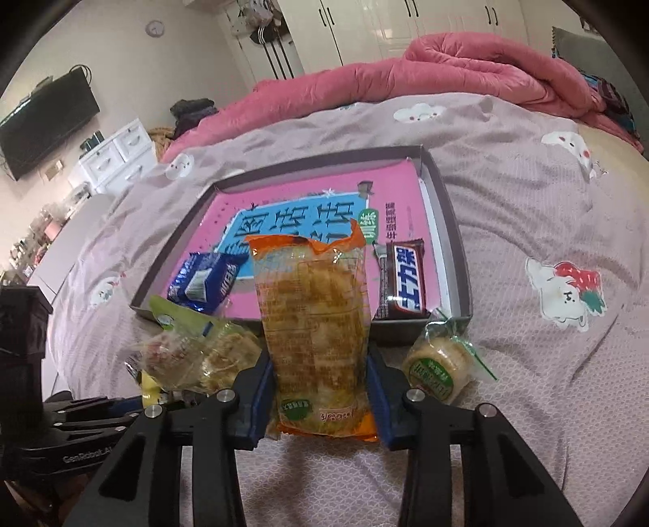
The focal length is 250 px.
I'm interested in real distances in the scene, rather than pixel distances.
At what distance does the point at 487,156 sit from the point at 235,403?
32.0 centimetres

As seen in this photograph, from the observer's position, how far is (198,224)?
0.308m

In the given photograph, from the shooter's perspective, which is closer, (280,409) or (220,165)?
(280,409)

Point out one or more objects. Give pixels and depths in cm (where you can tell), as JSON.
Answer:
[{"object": "brown chocolate bar", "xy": [402, 280], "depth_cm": 15.3}, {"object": "rumpled pink duvet", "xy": [446, 65]}, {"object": "shallow grey cardboard tray", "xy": [454, 243], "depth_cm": 15.8}]

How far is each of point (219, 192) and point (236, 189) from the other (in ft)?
0.103

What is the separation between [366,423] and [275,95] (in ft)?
2.773

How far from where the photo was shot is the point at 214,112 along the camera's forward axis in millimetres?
1702

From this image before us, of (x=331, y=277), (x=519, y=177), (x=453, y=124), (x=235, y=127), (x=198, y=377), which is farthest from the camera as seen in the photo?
(x=235, y=127)

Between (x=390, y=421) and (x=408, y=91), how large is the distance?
739 mm

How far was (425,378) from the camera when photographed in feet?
0.349

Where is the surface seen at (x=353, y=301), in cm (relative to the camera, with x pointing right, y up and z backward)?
(1.2, -0.7, -9.4)

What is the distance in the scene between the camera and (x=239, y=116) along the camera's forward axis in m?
0.594

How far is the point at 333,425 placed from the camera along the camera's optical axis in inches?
3.86

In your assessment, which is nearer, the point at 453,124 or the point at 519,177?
the point at 519,177

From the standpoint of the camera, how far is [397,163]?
262mm

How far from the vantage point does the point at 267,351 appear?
0.358ft

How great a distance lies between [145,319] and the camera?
8.48 inches

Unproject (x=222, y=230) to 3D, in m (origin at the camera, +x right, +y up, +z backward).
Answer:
(-0.125, 0.067, -0.291)
